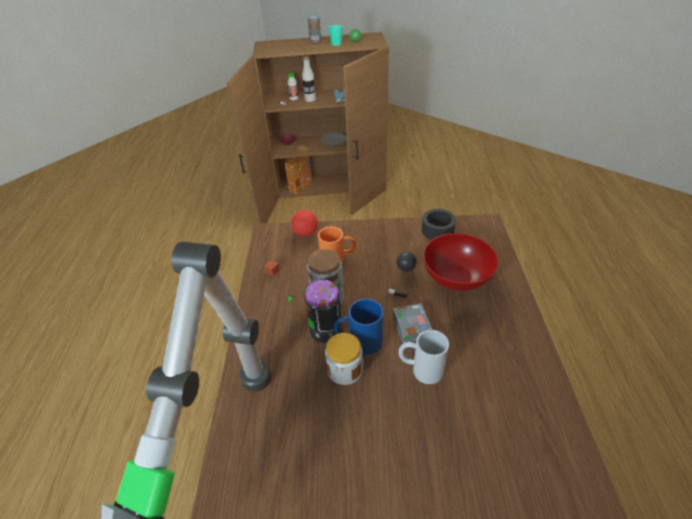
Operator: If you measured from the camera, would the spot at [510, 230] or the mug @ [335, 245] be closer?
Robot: mug @ [335, 245]
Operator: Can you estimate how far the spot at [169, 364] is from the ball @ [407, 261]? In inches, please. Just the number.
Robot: 28.9
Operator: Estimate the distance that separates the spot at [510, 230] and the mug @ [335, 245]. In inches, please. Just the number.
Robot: 61.3
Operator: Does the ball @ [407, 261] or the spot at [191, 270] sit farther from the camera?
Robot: ball @ [407, 261]
